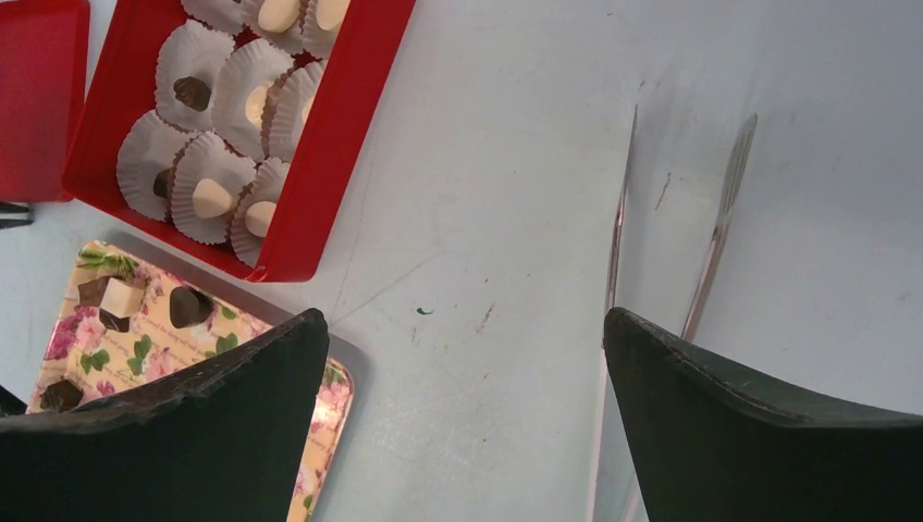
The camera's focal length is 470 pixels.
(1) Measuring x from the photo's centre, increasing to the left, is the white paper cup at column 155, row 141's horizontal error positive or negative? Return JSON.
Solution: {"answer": "positive"}
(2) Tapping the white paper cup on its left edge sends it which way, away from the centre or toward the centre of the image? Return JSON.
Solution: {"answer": "toward the centre"}
